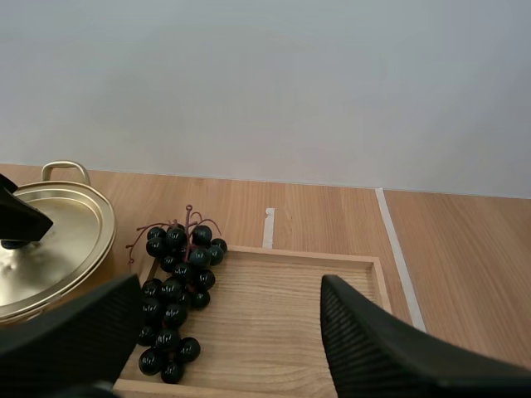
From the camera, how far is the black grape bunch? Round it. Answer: 13 inches
